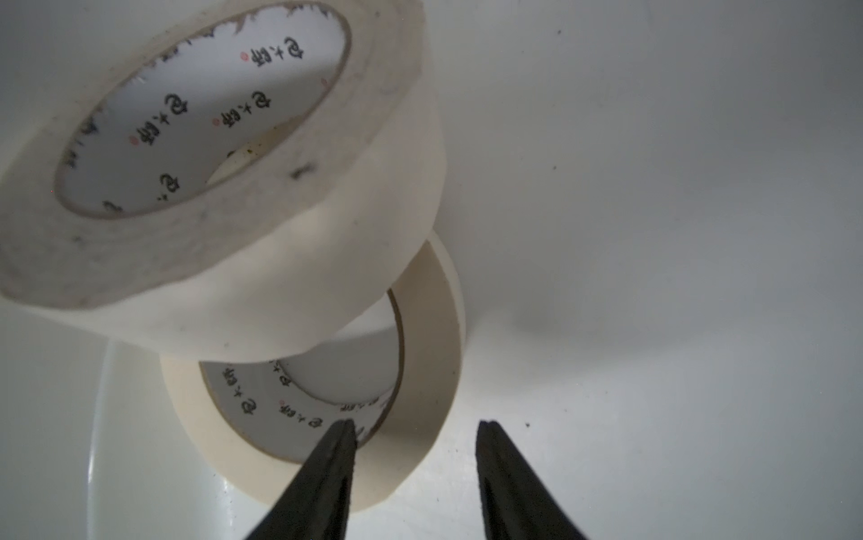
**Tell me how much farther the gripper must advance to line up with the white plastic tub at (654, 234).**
4.8 cm

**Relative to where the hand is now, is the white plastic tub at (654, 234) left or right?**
right

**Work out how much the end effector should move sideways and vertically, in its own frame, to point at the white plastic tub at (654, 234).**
right: 9.0 cm; up: 4.6 cm

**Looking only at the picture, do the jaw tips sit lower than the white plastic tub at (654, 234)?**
yes

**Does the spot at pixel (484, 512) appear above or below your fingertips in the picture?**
below

